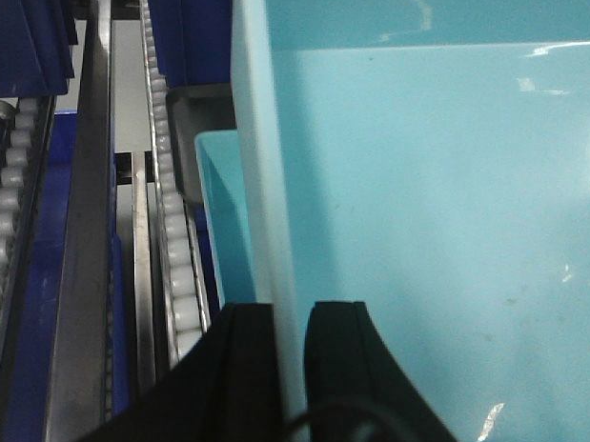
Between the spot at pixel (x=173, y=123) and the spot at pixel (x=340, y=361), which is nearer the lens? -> the spot at pixel (x=340, y=361)
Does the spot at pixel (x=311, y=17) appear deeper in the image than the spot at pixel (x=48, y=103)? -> no
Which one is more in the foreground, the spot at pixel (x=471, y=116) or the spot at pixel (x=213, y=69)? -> the spot at pixel (x=471, y=116)
